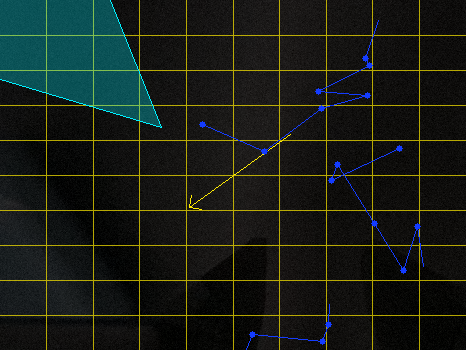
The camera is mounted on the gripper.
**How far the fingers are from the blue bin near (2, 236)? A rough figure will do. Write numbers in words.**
twenty-eight centimetres

